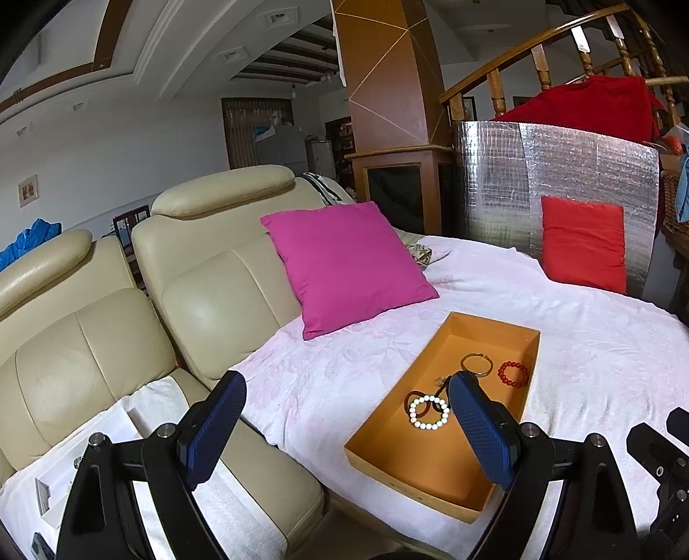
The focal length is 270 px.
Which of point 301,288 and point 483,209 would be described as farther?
point 483,209

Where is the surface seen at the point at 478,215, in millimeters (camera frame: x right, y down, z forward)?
(631, -314, 1166)

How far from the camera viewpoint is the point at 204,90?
3.15m

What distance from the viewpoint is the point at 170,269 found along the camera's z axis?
65.2cm

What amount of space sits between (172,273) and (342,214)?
515 millimetres

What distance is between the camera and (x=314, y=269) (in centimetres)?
66.9

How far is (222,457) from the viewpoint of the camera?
0.35m

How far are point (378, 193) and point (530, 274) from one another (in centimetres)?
76.6

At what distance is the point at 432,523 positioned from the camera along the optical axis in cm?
25.5

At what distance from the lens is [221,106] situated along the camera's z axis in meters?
3.52

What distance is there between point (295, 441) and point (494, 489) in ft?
1.10

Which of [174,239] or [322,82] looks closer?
[174,239]

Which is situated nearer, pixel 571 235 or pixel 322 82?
pixel 571 235

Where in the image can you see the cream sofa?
[101,349]

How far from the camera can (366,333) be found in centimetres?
63.3

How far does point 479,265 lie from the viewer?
0.80 metres

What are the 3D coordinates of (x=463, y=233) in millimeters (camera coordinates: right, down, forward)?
(587, -237, 1249)

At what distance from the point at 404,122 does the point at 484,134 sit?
0.37 m
